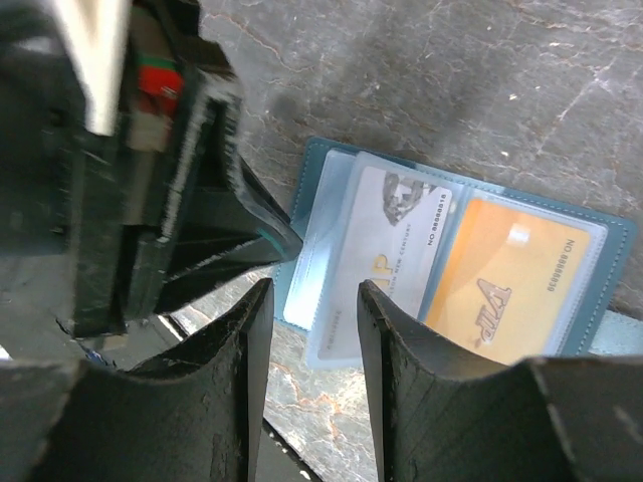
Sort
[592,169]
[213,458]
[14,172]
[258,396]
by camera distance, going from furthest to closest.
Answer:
[592,169], [258,396], [14,172], [213,458]

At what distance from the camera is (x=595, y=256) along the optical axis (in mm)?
179

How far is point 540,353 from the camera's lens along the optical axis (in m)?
0.187

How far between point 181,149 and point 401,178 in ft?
0.409

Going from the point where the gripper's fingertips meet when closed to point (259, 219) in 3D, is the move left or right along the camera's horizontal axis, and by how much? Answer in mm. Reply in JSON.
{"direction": "left", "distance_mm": 22}

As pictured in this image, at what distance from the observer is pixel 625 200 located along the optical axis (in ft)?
0.574

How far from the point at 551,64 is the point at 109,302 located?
20.4cm

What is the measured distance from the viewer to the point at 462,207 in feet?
0.618

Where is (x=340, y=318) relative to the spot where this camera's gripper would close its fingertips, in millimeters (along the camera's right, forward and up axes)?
(13, 63, -24)

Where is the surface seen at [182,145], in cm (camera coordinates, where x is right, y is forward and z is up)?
(-3.2, 9.2, 2.3)

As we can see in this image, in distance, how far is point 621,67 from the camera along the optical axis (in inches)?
6.70

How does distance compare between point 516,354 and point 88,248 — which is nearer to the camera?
point 88,248

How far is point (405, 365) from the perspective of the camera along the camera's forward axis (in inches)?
2.89

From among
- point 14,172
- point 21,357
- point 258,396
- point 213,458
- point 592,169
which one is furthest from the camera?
point 21,357

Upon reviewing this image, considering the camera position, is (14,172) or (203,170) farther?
(203,170)

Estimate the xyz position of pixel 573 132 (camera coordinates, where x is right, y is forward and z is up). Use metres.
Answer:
(0.116, 0.178, 0.050)

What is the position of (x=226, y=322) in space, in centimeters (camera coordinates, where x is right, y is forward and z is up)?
(-2.4, 10.2, -2.1)

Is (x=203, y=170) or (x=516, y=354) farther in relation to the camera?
(x=516, y=354)

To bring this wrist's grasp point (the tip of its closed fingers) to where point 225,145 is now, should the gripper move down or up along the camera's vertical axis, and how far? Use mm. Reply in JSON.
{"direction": "up", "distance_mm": 43}

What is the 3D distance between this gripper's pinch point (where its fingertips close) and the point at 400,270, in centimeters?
6.5

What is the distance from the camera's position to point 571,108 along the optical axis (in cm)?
17.7

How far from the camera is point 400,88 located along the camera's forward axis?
195mm

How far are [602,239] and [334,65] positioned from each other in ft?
0.503

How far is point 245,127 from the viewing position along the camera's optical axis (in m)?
0.219

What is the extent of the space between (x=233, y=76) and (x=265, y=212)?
2.56 inches

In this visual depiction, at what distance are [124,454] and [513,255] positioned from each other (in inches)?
7.17

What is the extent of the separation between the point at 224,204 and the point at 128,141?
60 millimetres
